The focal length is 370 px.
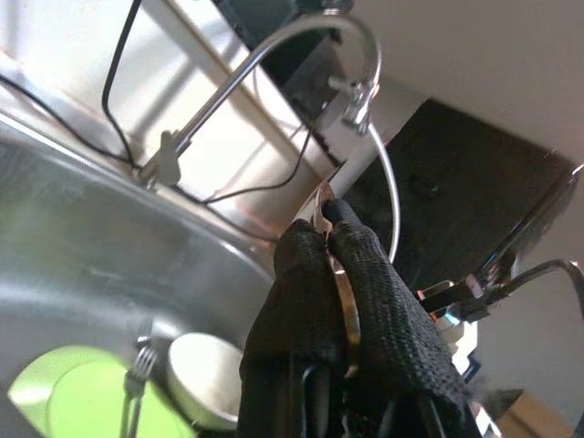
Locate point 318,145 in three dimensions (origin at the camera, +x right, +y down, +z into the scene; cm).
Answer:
(4.9, -15.3, 74.6)

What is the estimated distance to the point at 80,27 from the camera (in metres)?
0.418

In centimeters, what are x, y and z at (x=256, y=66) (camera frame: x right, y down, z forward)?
(-5.5, -23.1, 54.3)

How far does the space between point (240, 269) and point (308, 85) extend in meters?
0.378

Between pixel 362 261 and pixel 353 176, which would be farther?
pixel 353 176

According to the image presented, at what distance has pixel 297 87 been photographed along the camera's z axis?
0.696m

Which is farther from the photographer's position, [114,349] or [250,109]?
[250,109]

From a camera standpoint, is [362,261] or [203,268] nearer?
[362,261]

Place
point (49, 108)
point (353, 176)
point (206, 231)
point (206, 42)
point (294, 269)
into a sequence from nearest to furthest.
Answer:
point (294, 269)
point (49, 108)
point (206, 42)
point (206, 231)
point (353, 176)

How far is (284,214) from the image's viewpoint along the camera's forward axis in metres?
0.872

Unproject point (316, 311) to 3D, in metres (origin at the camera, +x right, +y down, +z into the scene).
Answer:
(0.004, 0.015, 0.060)

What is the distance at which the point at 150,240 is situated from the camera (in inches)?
19.92

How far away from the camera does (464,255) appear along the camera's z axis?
0.599 m

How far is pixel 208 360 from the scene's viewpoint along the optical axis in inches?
21.78

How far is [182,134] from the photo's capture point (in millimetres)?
509

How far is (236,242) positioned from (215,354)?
0.617ft

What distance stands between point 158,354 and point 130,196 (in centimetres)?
23.5

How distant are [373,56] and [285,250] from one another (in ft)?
1.272

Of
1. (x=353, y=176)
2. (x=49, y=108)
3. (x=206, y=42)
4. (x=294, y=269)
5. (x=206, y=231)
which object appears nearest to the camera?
(x=294, y=269)

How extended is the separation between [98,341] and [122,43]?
1.165 feet

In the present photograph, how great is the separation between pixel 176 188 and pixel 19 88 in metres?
0.251

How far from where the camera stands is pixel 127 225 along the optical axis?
469mm

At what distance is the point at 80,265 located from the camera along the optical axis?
451 millimetres
